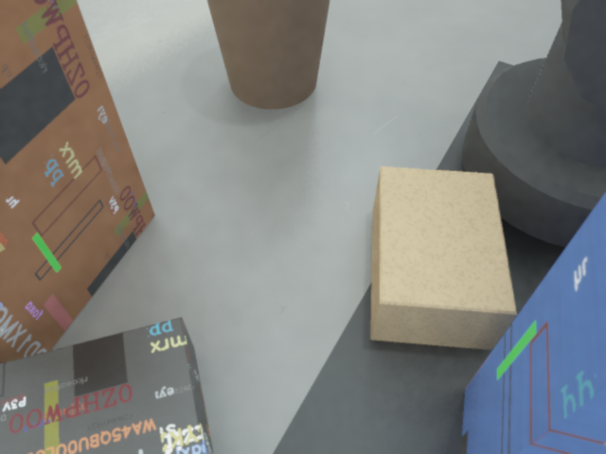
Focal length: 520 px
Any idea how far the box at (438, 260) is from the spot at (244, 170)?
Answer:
That's roughly 0.116 m.
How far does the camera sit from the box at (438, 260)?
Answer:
I'd estimate 0.198 m.
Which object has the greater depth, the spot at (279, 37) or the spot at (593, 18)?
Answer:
The more distant is the spot at (279, 37).
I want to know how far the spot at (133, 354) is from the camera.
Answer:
The spot at (133, 354) sits about 0.179 m away.
